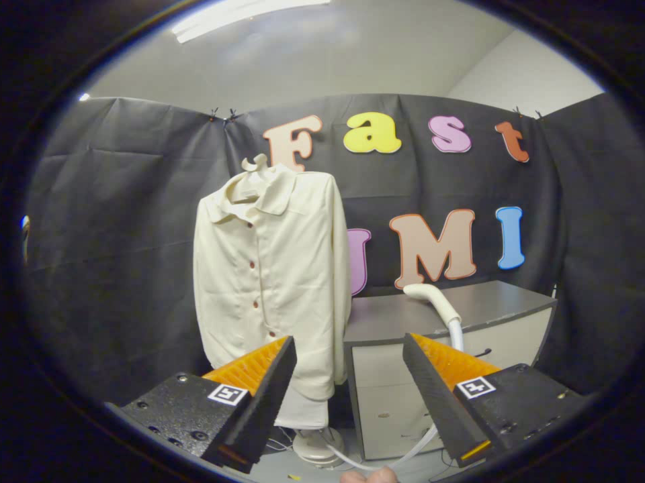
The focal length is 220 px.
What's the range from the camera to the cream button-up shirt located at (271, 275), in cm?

Approx. 46.0 cm.

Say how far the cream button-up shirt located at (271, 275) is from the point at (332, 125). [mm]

Approx. 749 mm.

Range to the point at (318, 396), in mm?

Approx. 378 mm.

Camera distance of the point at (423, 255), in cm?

Approx. 75.1 cm.

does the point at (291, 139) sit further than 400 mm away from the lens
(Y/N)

Y.

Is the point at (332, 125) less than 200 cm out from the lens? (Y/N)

Y.

